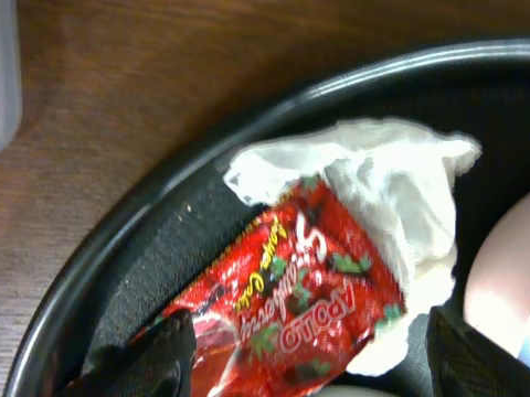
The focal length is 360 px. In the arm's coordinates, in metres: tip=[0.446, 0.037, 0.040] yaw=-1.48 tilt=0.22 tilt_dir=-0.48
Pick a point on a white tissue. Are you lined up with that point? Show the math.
White tissue: pixel (387, 163)
Where the gripper would land: (301, 280)
Gap right in the image ≈ 0.028 m
Gap up in the image ≈ 0.039 m
Image right, in the arm's axes = (cos(yaw), sin(yaw)) = (cos(-1.48), sin(-1.48)) = (0.091, -0.996)
Image up, in the arm's axes = (-sin(yaw), cos(yaw)) = (0.996, 0.091)
Move = gap right × image right + gap up × image up = 0.028 × (0.091, -0.996) + 0.039 × (0.996, 0.091) = (0.041, -0.024) m
Goal = tip + move = (0.446, 0.037) + (0.041, -0.024) = (0.487, 0.013) m
Distance to move = √(0.041² + (-0.024)²) = 0.048 m
Lined up (within 0.02 m)? 0.048 ≥ 0.02, so no
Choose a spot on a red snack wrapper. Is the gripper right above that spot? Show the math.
Red snack wrapper: pixel (292, 299)
Where the gripper would land: (301, 280)
Gap right in the image ≈ -0.003 m
Gap up in the image ≈ -0.007 m
Image right, in the arm's axes = (cos(yaw), sin(yaw)) = (cos(-1.48), sin(-1.48)) = (0.091, -0.996)
Image up, in the arm's axes = (-sin(yaw), cos(yaw)) = (0.996, 0.091)
Move = gap right × image right + gap up × image up = -0.003 × (0.091, -0.996) + (-0.007) × (0.996, 0.091) = (-0.007, 0.002) m
Goal = tip + move = (0.446, 0.037) + (-0.007, 0.002) = (0.439, 0.039) m
Distance to move = √((-0.007)² + 0.002²) = 0.007 m
Lined up (within 0.02 m)? 0.007 < 0.02, so yes
